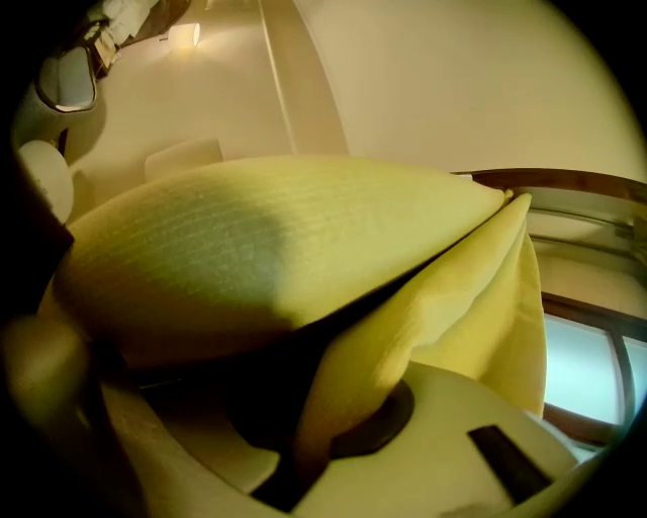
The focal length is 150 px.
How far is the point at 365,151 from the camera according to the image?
1.128 meters

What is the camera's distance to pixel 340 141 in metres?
1.276

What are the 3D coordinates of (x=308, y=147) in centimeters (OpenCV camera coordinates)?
(-14.5, -101.7, 114.5)

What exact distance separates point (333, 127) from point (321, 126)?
128 millimetres

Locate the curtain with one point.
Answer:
(283, 243)

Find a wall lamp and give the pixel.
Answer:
(182, 35)

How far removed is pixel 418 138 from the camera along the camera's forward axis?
0.722m

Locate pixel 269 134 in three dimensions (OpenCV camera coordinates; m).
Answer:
(-0.443, -1.023, 0.955)

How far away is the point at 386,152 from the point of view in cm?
96.6

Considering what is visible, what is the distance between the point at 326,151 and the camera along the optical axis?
1228 mm

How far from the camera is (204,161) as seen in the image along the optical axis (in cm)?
50.3

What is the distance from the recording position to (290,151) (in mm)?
1074

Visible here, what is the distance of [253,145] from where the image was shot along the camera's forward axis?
2.983 ft
